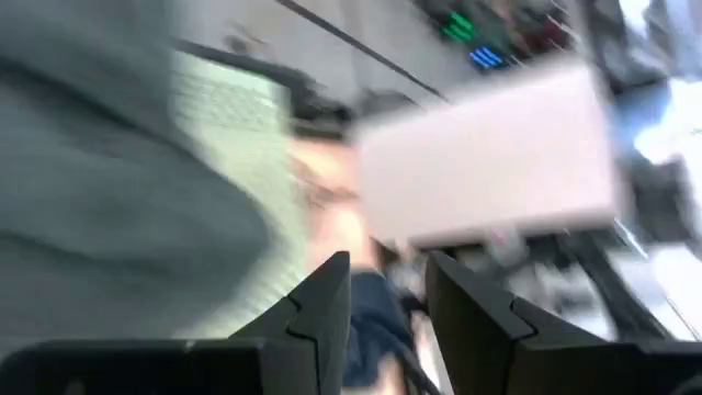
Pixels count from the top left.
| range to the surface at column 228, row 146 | 29.3 centimeters |
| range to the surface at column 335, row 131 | 70.6 centimeters |
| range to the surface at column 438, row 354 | 91.7 centimeters |
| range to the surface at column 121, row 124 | 21.4 centimeters |
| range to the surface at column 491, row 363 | 6.6 centimeters |
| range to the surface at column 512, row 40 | 435.0 centimeters |
